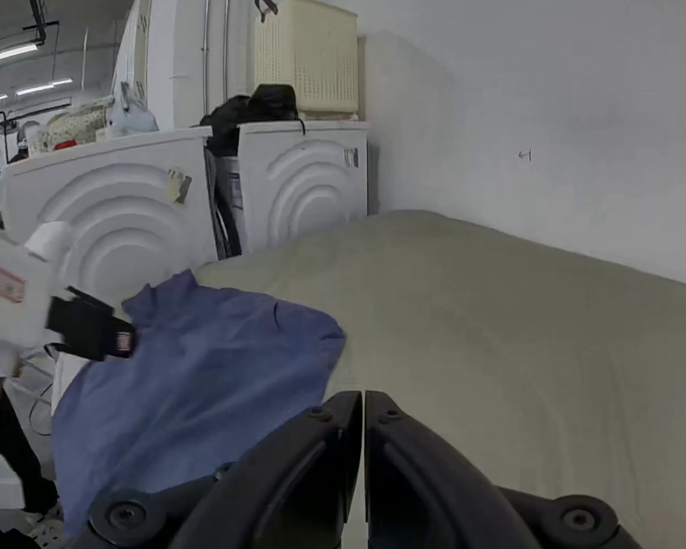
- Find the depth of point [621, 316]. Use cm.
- 42.4 cm
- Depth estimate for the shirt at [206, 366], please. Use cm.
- 38.2 cm
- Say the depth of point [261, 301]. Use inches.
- 20.4 in
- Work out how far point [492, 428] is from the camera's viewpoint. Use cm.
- 27.7 cm
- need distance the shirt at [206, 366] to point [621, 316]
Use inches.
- 27.7 in
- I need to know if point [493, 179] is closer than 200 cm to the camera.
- yep
